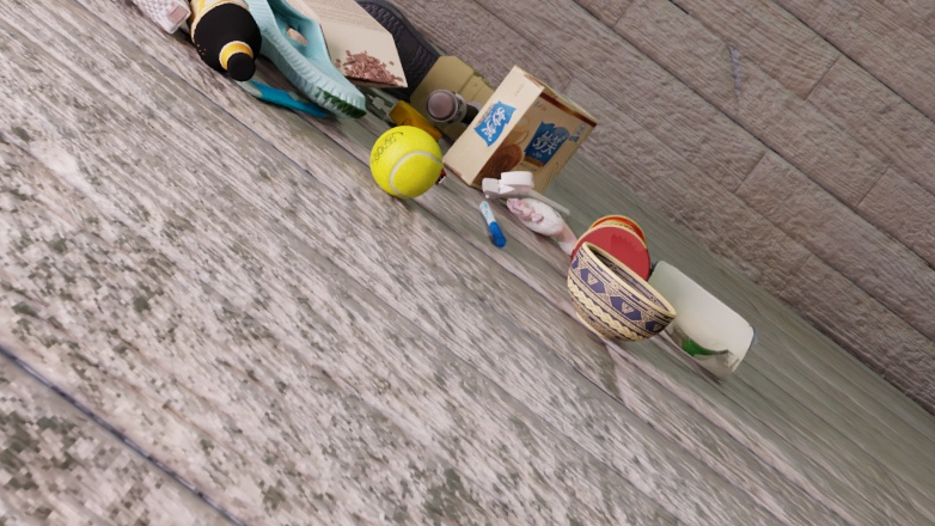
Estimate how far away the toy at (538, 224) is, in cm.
135.8
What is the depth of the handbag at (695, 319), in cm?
128.2
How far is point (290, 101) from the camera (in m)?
1.060
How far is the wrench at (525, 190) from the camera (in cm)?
142.6
